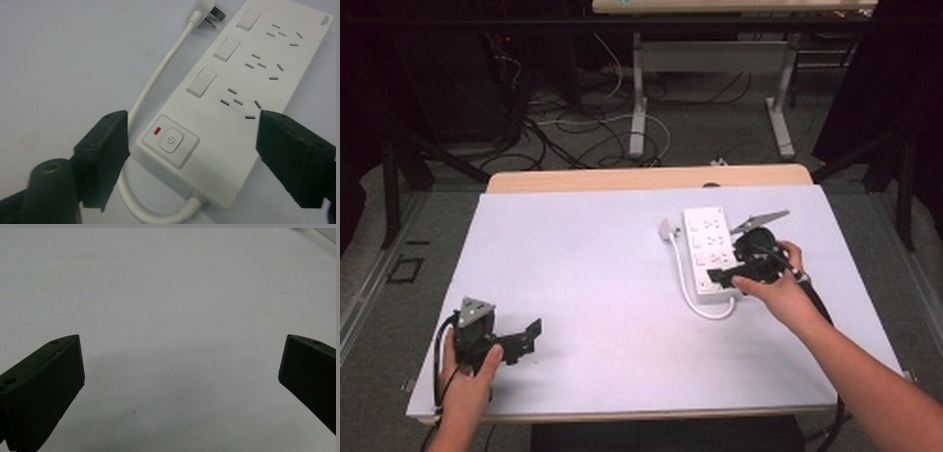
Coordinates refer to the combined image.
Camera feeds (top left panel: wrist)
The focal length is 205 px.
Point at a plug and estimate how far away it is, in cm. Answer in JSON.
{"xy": [204, 15], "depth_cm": 21.4}
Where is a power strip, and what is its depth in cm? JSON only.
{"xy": [253, 87], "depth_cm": 17.3}
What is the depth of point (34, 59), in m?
0.236
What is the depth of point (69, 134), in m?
0.193
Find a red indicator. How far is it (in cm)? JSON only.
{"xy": [157, 131], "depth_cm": 16.1}
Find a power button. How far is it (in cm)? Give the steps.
Pixel: (171, 140)
Endpoints: (163, 150), (178, 131)
Span in pixels = sqrt((178 - 163)^2 + (150 - 131)^2) = 24 px
True span: about 1.8 cm
Distance from the camera = focal length * true span / span in pixels = 205 * 1.8 / 24 = 15.4 cm
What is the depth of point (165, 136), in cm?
15.9
